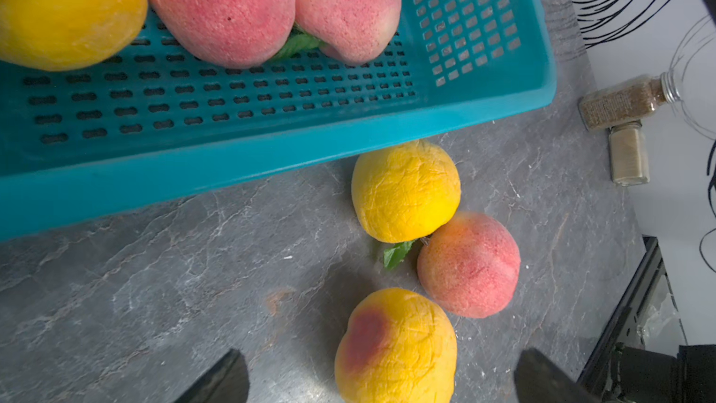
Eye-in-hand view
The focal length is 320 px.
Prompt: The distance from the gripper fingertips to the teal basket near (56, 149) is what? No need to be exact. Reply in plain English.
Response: Around 18 centimetres, I'd say.

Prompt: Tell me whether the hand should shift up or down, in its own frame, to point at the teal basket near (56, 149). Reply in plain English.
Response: The gripper should go up.

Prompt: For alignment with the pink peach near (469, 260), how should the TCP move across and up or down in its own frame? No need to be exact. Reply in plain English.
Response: It's 6 centimetres to the right and 6 centimetres down.

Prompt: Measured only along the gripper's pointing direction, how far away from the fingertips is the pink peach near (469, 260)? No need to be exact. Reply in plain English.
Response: 12 centimetres or so.

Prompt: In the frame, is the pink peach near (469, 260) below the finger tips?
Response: No.

